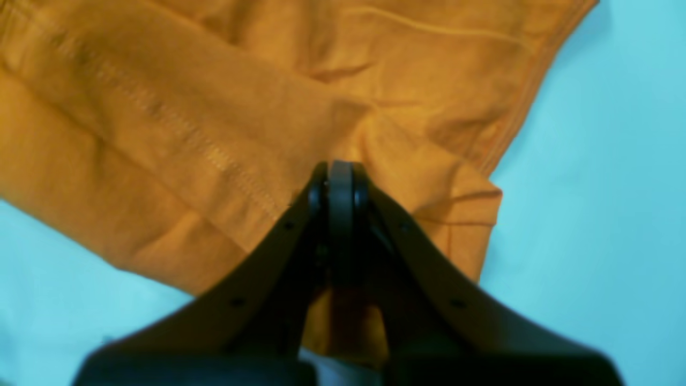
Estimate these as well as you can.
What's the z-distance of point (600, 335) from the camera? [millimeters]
Somewhere near 197 millimeters.
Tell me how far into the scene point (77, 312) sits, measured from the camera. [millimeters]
Around 141 millimeters.
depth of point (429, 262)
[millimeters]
It's roughly 69 millimeters from the lens.
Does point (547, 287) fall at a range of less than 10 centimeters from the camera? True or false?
False.
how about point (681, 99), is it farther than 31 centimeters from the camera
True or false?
False.
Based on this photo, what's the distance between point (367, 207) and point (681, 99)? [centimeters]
About 19.0 centimeters, straight-line.
